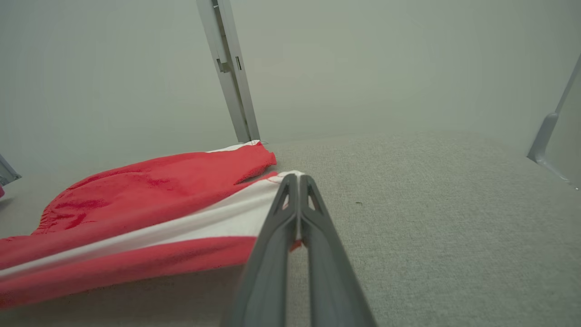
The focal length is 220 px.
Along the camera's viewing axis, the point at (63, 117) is 72.6 cm out.
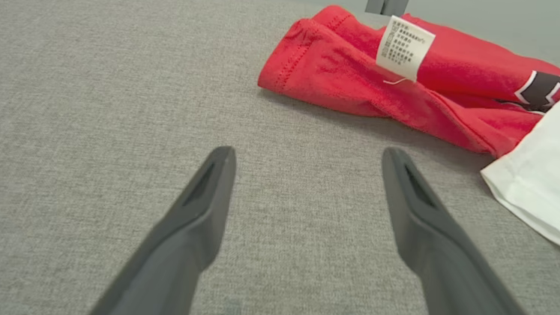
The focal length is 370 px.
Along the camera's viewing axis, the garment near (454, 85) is 23.7 cm out.
